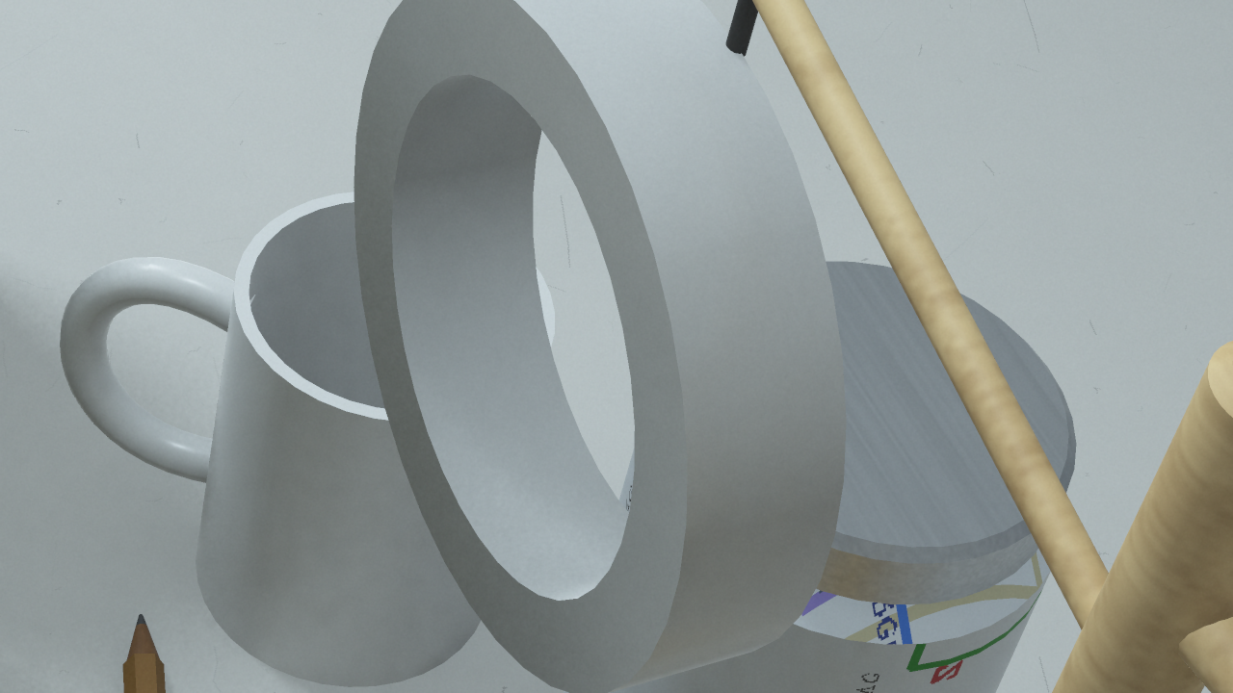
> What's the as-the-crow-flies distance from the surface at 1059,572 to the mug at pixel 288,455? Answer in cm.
My estimate is 27.5 centimeters.
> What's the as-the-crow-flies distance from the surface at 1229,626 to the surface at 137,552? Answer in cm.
My estimate is 37.3 centimeters.
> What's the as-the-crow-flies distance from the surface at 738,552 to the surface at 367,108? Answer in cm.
My estimate is 10.1 centimeters.
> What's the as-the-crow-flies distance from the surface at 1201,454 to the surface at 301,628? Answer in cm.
My estimate is 34.6 centimeters.
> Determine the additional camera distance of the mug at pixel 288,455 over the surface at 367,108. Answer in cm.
Roughly 14.6 centimeters.
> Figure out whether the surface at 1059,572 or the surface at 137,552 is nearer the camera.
The surface at 1059,572 is closest.
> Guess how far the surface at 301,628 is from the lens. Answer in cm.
63.4 centimeters from the camera.
